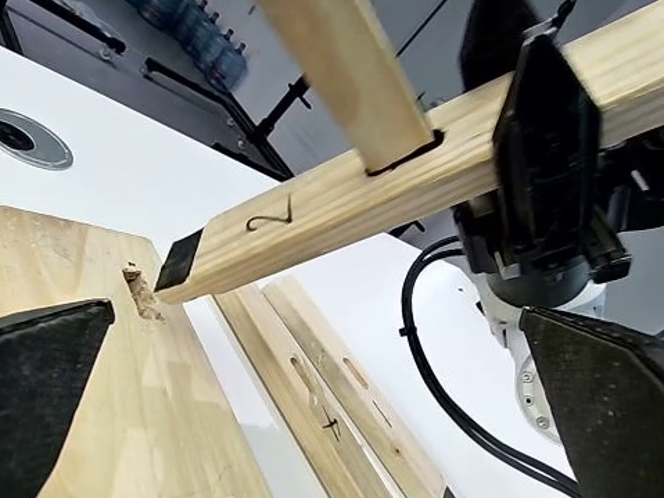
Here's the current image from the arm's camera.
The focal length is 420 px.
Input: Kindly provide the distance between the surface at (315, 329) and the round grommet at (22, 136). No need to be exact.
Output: roughly 25cm
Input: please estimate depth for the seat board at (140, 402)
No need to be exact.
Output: roughly 17cm
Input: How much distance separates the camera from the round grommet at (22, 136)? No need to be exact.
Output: roughly 30cm
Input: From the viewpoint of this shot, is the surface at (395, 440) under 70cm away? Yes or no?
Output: yes
